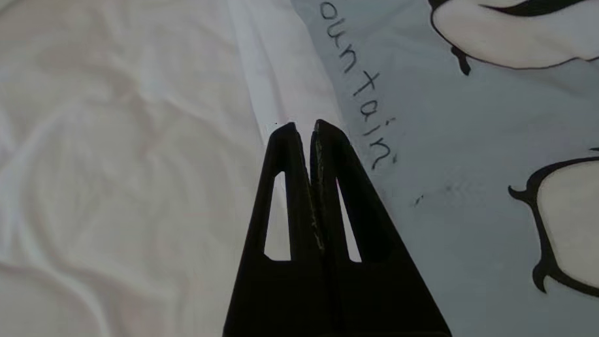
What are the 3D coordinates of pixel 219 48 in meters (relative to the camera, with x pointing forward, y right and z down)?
(0.464, -0.090, -0.135)

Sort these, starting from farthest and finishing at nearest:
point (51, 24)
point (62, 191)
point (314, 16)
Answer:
point (51, 24)
point (62, 191)
point (314, 16)

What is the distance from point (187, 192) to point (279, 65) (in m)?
0.145

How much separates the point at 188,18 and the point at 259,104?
5.87 inches

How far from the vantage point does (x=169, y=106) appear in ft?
1.396

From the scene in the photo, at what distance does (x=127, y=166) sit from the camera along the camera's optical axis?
39.2 cm

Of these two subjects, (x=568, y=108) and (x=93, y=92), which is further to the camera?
(x=93, y=92)

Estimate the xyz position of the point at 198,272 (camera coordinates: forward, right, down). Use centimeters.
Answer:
(36.4, -8.8, 8.9)

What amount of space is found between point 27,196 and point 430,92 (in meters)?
0.348

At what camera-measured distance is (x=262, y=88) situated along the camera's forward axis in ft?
1.353

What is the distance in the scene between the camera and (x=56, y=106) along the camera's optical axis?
15.94 inches

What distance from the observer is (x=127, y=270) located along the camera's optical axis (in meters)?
0.355

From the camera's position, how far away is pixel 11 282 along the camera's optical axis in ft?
1.105

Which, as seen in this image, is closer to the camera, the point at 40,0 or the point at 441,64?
the point at 441,64

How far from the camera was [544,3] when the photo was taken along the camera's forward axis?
233mm

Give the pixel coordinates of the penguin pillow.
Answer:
(513, 110)

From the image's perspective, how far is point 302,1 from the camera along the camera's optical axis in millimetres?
313

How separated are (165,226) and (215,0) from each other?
0.279 m
